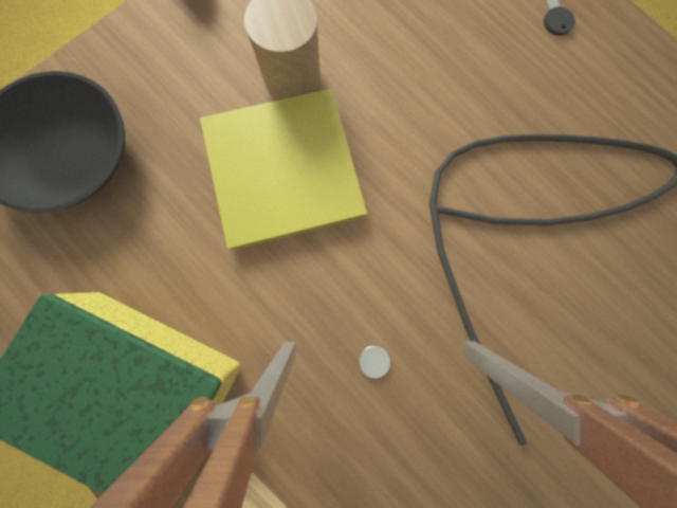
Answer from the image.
**Question:** How much distance lies between the key at pixel (x=557, y=18) and the cylinder at pixel (x=285, y=46), point to point?
[a] 22 in
[b] 14 in
[c] 35 in
[d] 9 in
**Answer:** [d] 9 in

**Question:** How much distance lies between the spot at (x=476, y=486) and the bowl at pixel (x=57, y=141), point to point?
[a] 15 in
[b] 59 in
[c] 7 in
[d] 30 in
**Answer:** [a] 15 in

**Question:** How much distance lies between the coin at pixel (x=374, y=361) and the tile at pixel (x=281, y=168), point to point? Answer in inches. No need to be exact.
**Answer:** 6 in.

